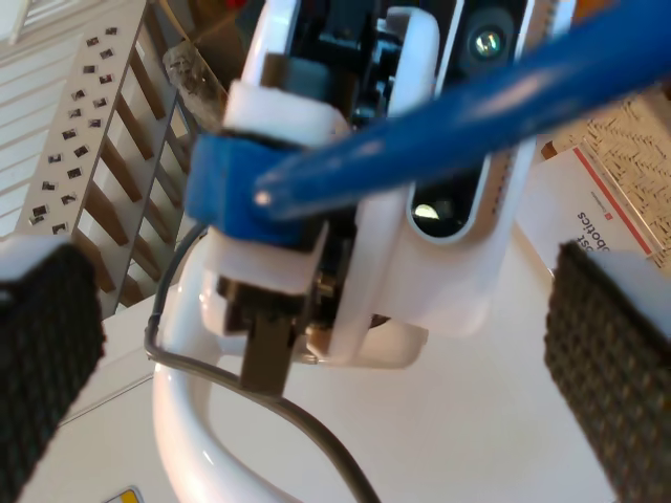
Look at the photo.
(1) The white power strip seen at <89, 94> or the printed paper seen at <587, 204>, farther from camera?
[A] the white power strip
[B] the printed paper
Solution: A
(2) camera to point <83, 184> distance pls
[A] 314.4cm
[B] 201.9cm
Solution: A
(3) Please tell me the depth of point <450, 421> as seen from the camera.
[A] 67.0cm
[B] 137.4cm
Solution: B
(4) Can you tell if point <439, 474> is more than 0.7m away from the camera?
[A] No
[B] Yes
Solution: B
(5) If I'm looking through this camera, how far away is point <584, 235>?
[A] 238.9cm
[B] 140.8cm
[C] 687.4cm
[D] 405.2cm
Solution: B
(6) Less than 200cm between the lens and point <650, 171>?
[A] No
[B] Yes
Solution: B
